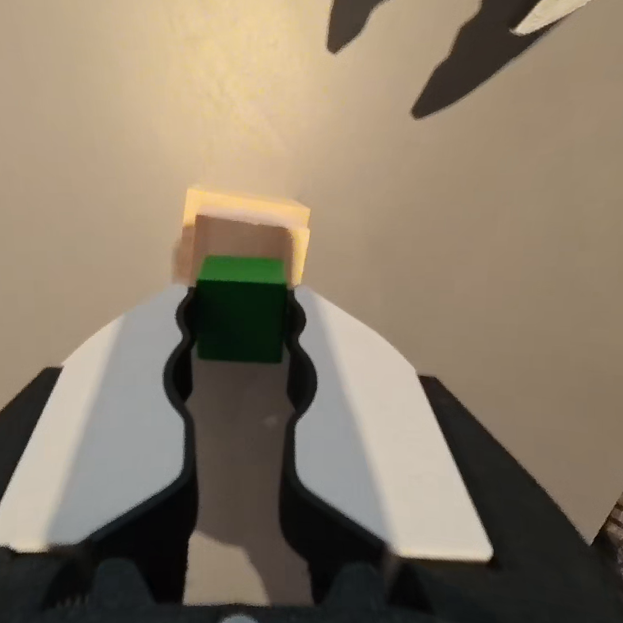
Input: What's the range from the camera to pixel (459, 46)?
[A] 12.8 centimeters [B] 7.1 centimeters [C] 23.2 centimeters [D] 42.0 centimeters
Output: C
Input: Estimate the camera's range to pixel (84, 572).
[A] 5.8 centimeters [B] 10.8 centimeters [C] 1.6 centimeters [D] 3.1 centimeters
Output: A
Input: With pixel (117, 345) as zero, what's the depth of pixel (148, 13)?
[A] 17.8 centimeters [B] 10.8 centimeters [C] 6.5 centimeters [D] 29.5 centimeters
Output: B
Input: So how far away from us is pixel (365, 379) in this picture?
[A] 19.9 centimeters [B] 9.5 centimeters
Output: B
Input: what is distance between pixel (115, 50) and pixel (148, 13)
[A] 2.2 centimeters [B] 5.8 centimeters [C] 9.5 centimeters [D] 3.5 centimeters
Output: A
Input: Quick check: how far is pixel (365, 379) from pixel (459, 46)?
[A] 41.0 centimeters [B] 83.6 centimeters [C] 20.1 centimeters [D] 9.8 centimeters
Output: C
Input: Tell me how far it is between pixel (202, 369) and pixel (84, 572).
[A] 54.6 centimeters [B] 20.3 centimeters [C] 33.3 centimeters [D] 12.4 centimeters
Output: B
